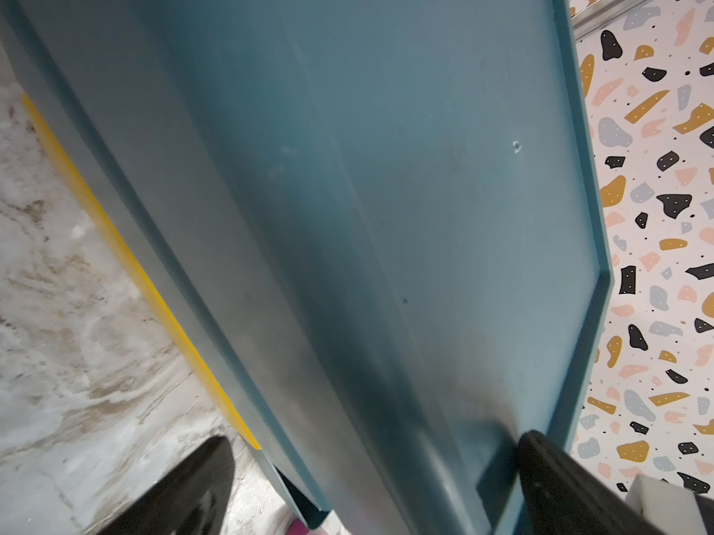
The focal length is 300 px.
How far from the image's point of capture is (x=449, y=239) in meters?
0.076

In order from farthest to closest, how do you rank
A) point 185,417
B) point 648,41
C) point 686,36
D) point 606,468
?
point 606,468
point 648,41
point 686,36
point 185,417

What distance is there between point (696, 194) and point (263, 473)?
71.8 centimetres

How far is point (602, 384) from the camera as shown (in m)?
0.585

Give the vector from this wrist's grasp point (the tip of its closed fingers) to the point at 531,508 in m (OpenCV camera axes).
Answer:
(0.044, 0.011, -0.013)

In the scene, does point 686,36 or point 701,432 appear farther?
point 701,432

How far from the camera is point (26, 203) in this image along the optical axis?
0.612ft

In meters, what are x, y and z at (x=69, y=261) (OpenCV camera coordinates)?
(-0.176, -0.004, 0.195)

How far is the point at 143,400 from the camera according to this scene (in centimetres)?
21.1

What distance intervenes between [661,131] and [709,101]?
58mm

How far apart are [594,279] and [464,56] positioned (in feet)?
0.477

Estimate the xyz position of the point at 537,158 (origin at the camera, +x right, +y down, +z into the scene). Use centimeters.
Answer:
(7.5, -4.2, 12.0)

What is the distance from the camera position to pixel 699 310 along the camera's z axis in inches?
18.54

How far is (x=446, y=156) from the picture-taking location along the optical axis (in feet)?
0.254

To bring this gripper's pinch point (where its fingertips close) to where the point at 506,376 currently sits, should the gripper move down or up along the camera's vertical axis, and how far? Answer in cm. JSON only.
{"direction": "up", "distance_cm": 2.1}

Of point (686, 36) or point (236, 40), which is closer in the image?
point (236, 40)

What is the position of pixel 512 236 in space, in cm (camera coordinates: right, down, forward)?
(5.4, -1.0, 10.1)

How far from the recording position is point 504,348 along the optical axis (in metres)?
0.092

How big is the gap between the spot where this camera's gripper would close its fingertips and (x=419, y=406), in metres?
0.045

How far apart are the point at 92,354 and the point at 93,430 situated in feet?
0.145

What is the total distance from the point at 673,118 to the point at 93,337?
0.777 metres

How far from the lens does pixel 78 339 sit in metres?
0.194

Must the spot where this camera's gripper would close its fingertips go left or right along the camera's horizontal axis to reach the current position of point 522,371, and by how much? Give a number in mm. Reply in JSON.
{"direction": "right", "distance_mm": 52}

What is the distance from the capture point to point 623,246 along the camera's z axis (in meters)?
0.532

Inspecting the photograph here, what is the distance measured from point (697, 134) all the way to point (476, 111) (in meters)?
0.635

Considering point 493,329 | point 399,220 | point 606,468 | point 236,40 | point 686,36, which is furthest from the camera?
point 606,468

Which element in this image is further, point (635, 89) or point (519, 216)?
point (635, 89)
